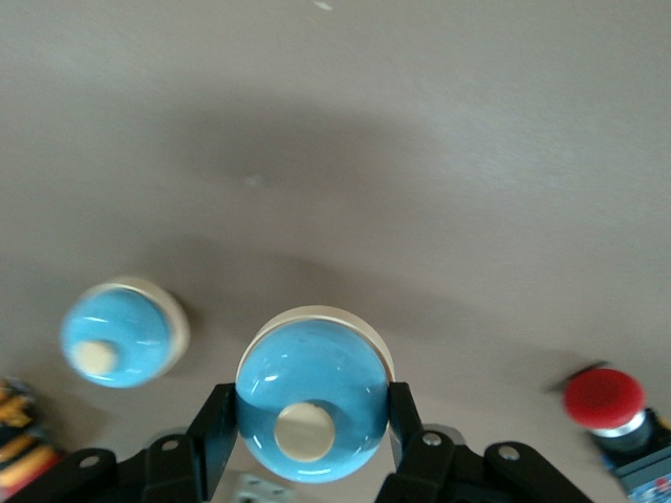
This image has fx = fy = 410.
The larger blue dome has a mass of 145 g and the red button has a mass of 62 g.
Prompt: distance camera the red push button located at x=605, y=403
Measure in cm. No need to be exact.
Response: 21

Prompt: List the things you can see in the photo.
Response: Two light-blue domes with cream centres and rims, a red button, black gripper fingers, and a striped object at the left edge.

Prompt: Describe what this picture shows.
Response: A wrist-camera view of a plain greyish surface with two shiny blue domed objects, one between black gripper fingers, a red button to the right and a striped item at the left edge.

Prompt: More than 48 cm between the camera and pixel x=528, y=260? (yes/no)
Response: No

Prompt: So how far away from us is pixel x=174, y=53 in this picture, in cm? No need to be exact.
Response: 21

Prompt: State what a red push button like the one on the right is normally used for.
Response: It is normally pressed to stop or trigger a machine or device.

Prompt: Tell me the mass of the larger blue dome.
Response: 145 g

